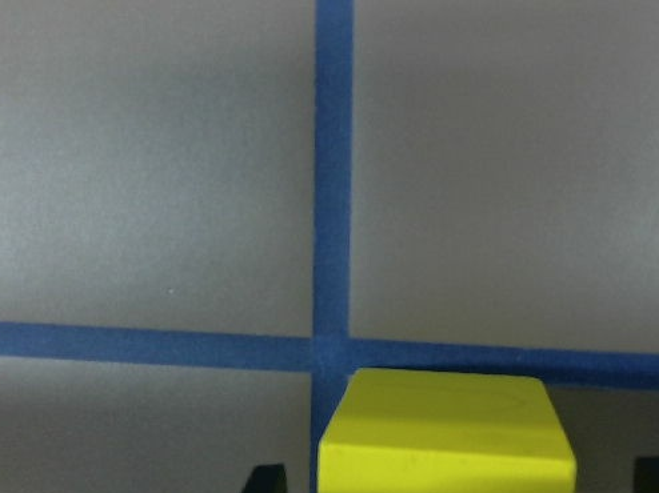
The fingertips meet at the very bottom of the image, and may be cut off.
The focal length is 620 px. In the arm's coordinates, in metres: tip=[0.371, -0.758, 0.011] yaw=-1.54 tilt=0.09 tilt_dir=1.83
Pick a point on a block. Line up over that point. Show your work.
Block: at (444, 469)
Going straight down, the gripper lands at: (457, 461)
Offset right in the picture ≈ -0.001 m
Offset up in the picture ≈ 0.023 m
Picture right, in the arm's axes = (cos(yaw), sin(yaw)) = (cos(-1.54), sin(-1.54)) = (0.031, -1.000)
Picture up, in the arm's axes = (-sin(yaw), cos(yaw)) = (1.000, 0.031)
Move = offset right × picture right + offset up × picture up = -0.001 × (0.031, -1.000) + 0.023 × (1.000, 0.031) = (0.023, 0.002) m
Target = tip + move = (0.371, -0.758) + (0.023, 0.002) = (0.394, -0.756) m
Distance to move = √(0.023² + 0.002²) = 0.023 m
Lined up to begin with (within 0.02 m)? 0.023 ≥ 0.02, so no
